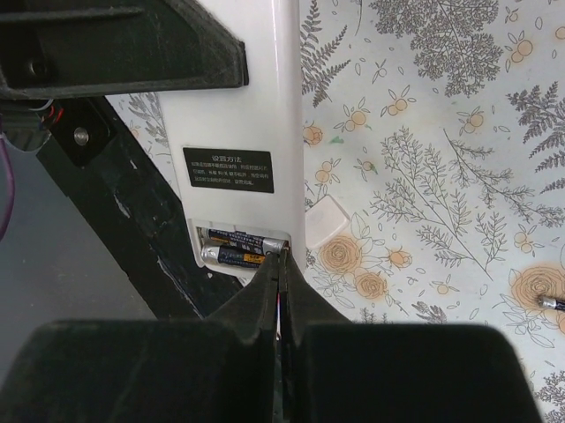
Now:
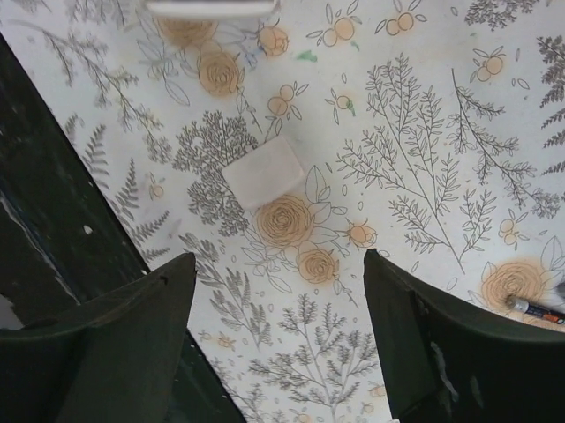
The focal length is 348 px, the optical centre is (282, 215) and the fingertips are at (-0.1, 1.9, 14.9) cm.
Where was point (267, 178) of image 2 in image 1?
[322, 226]
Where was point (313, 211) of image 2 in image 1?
[360, 244]
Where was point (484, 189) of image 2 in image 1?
[492, 211]
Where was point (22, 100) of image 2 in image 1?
[165, 198]
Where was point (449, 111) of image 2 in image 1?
[449, 158]
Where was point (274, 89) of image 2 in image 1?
[317, 165]
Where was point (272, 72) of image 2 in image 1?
[314, 155]
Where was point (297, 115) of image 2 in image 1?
[337, 179]
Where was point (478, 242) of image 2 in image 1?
[498, 254]
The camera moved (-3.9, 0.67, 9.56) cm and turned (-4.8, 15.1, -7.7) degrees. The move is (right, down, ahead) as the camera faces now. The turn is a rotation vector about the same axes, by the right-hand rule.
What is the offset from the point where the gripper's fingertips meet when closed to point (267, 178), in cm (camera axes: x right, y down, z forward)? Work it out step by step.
In image 1: (322, 226)
Lens distortion: small
Without the rotation = (322, 226) rotated by (4.8, -15.1, 7.7) degrees = (230, 196)
Shift in x = 230 - 267 = -37 px
Pixels from centre = 230 - 282 = -52 px
Depth = (focal length × move right - pixels from centre × move ahead) / shift = (348 × (-3.9) - (-52) × 9.56) / (-37) = (-1357.2 - (-497.12)) / (-37) = -860.08 / (-37) = 23.2 cm
Right of the camera = (x - centre x) × depth / focal length = (267 - 282) × 23.2 / 348 = -1.0 cm
Down from the camera = (y - centre y) × depth / focal length = (178 - 215) × 23.2 / 348 = -2.5 cm
Offset = (right, down, depth) - fingertips = (-1.0, -2.5, 23.2) - (-0.1, 1.9, 14.9) = (-0.9, -4.4, 8.3) cm
Between the fingers? no
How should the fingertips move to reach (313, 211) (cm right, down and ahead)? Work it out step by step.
In image 1: (360, 244)
Lens distortion: small
Without the rotation = (360, 244) rotated by (4.8, -15.1, 7.7) degrees = (265, 218)
Shift in x = 265 - 313 = -48 px
Pixels from centre = 265 - 282 = -17 px
Depth = (focal length × move right - pixels from centre × move ahead) / shift = (348 × (-3.9) - (-17) × 9.56) / (-48) = (-1357.2 - (-162.52)) / (-48) = -1194.68 / (-48) = 24.9 cm
Right of the camera = (x - centre x) × depth / focal length = (313 - 282) × 24.9 / 348 = 2.2 cm
Down from the camera = (y - centre y) × depth / focal length = (211 - 215) × 24.9 / 348 = -0.3 cm
Offset = (right, down, depth) - fingertips = (2.2, -0.3, 24.9) - (-0.1, 1.9, 14.9) = (2.3, -2.2, 10.0) cm
Between the fingers? no
